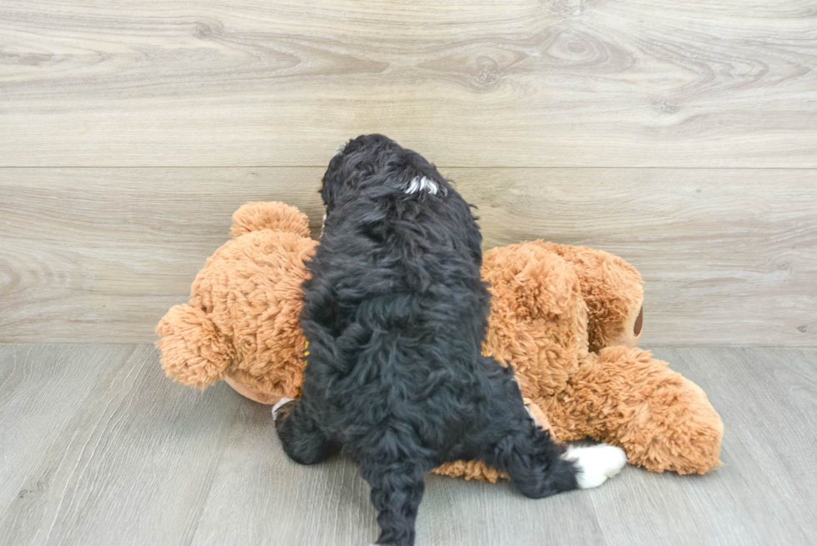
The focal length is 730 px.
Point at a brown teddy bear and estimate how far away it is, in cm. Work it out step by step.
Location: (527, 332)
Edge pixels: (168, 311), (706, 398)
Apparent size = sqrt((706 - 168)^2 + (398 - 311)^2) = 545 px
Real size: about 47.0 cm
Depth = focal length * real size / apparent size = 730 * 47.0 / 545 = 63.0 cm
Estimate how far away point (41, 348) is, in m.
0.832
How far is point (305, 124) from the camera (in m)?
0.719
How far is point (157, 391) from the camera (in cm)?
75.5
